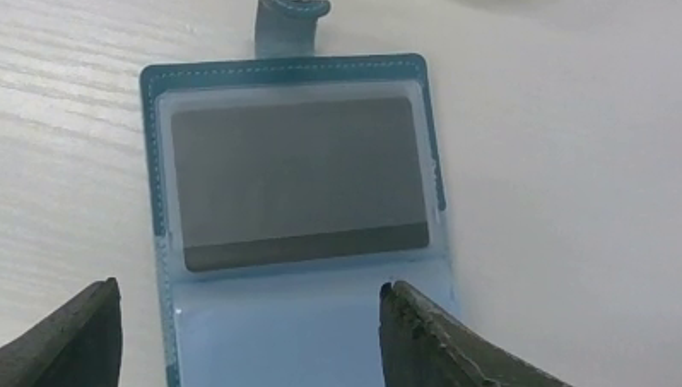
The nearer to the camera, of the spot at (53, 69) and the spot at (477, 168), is the spot at (53, 69).
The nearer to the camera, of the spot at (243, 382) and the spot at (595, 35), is the spot at (243, 382).
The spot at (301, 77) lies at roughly 10.3 inches from the camera.
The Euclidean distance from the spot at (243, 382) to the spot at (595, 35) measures 7.6 inches.
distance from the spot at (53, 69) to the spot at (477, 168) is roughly 6.1 inches
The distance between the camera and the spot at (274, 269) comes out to 9.6 inches.
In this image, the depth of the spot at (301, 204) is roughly 9.9 inches.
